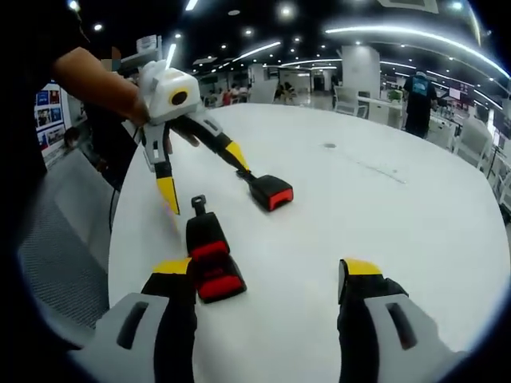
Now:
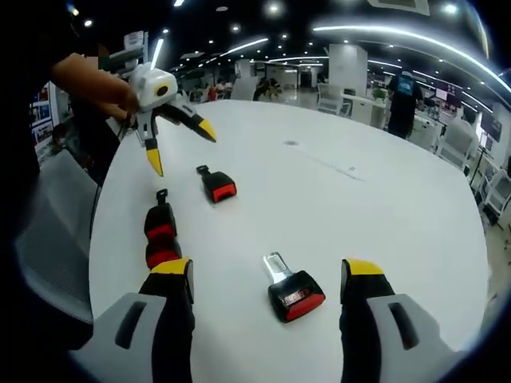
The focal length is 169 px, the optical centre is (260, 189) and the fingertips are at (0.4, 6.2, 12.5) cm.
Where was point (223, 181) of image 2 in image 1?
[279, 186]
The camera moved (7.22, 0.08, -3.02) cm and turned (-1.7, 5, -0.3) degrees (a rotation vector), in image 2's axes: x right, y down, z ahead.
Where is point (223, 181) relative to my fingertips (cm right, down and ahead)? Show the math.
Same point in image 1: (279, 186)
Lens distortion: small
With the camera's turn undone = (279, 186) rotated by (1.7, -5, 0.3) degrees = (264, 181)
Disparity in x = 264 - 223 = 41 px
Pixels from centre = 264 - 260 = 4 px
Depth = (focal length * move right - pixels from centre * move ahead) / disparity = (169 * 7.22 - 4 * (-3.02)) / 41 = (1220.18 - (-12.08)) / 41 = 1232.26 / 41 = 30.1 cm
Right of the camera = (x - centre x) * depth / focal length = (223 - 260) * 30.1 / 169 = -6.6 cm
Down from the camera = (y - centre y) * depth / focal length = (181 - 189) * 30.1 / 169 = -1.4 cm
From the fingertips = (right, down, depth) - fingertips = (-6.6, -1.4, 30.1) - (0.4, 6.2, 12.5) = (-7.0, -7.6, 17.6) cm
Is that point where the fingertips would close? no
